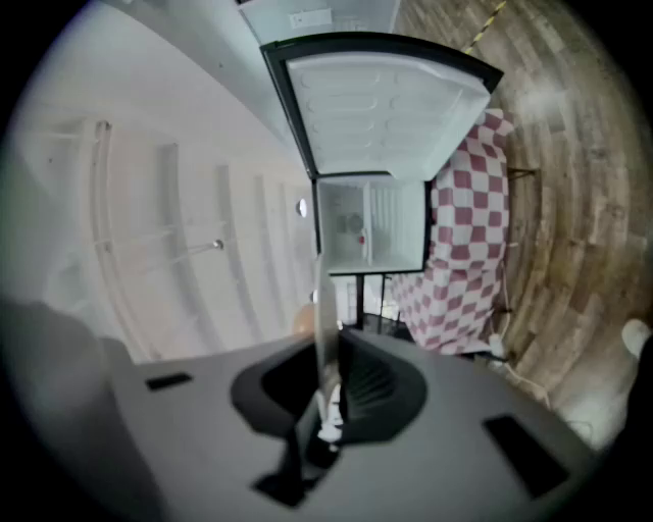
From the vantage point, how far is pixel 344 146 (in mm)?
372

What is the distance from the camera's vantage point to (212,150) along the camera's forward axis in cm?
213.4

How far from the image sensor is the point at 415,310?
2.416ft

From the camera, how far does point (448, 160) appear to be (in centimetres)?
39.2

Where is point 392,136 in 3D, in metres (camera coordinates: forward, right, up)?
(0.325, 0.163, 0.319)

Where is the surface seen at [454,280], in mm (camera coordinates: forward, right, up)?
(504, 489, -93)

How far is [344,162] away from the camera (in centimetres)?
44.0

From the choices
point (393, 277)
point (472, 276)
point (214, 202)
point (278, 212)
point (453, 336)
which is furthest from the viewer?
point (278, 212)

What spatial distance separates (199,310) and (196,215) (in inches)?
63.91

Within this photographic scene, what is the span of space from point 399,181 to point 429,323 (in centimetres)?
64.4

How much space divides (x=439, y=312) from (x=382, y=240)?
444mm

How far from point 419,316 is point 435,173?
652mm

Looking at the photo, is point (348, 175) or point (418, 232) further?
point (418, 232)

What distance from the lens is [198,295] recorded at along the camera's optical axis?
209.4 centimetres

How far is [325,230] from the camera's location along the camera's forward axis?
652mm

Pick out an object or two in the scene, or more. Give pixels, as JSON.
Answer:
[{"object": "plate", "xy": [321, 306]}]

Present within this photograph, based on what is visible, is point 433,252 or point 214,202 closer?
point 433,252

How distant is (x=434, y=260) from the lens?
563 mm
